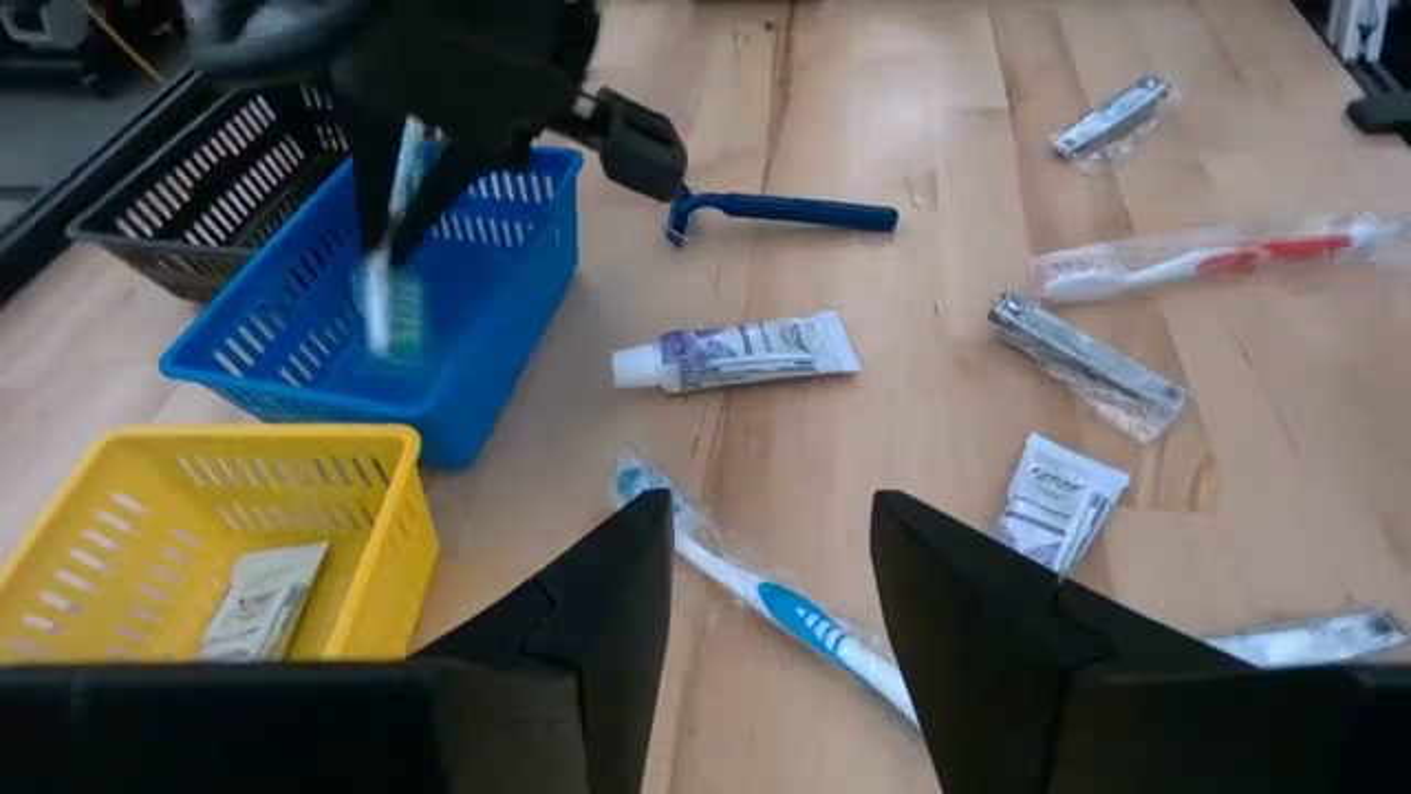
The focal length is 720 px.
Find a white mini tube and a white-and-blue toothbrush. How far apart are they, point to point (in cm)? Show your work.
White mini tube: pixel (733, 356), depth ≈ 29.0 cm
White-and-blue toothbrush: pixel (761, 601), depth ≈ 23.3 cm
Gap in the image plane ≈ 8.4 cm
Depth gap = 29.0 - 23.3 = 5.7 cm
Straight-line distance = √(gap in the image plane² + depth gap²) = √(8.4² + 5.7²) = 10.2 cm
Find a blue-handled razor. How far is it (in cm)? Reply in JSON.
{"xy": [783, 212], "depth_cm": 35.7}
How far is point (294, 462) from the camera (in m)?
0.238
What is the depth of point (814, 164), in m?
0.396
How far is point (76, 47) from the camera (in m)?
2.325
